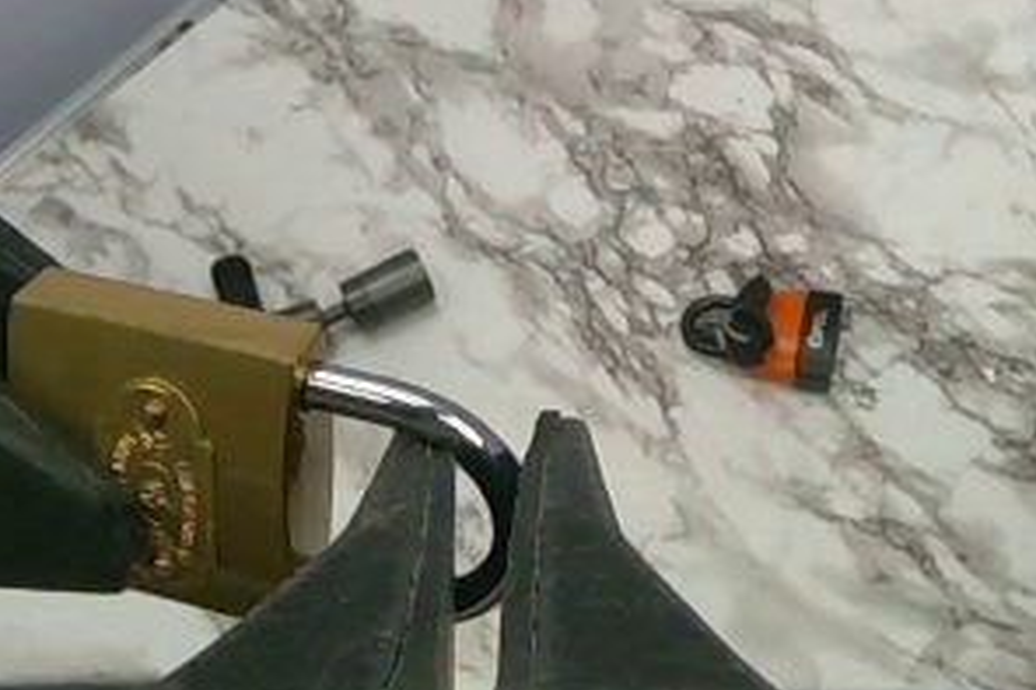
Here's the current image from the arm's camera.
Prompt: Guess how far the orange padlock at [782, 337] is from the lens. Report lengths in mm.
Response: 616mm

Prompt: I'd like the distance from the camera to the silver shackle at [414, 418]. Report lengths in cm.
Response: 14cm

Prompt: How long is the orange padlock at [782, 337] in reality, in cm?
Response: 7cm

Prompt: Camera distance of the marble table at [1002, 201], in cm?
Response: 68cm

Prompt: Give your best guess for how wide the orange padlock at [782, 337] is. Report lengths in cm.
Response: 4cm

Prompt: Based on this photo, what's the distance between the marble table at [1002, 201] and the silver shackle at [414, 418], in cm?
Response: 59cm

